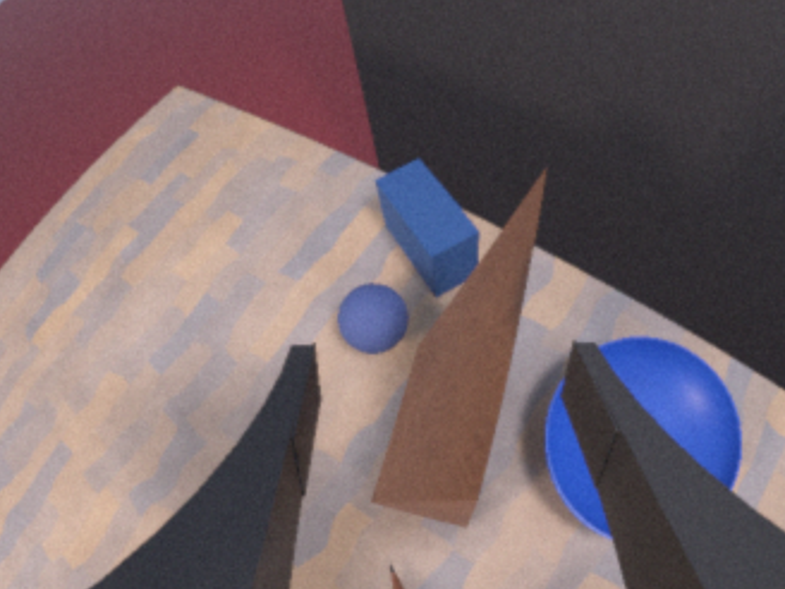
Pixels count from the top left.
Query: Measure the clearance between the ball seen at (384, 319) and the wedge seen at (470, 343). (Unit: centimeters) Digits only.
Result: 1
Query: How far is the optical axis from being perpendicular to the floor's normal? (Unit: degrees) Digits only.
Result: 61
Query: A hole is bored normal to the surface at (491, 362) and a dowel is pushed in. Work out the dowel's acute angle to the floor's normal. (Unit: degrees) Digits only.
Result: 72
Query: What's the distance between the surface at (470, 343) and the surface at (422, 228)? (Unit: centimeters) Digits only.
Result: 13
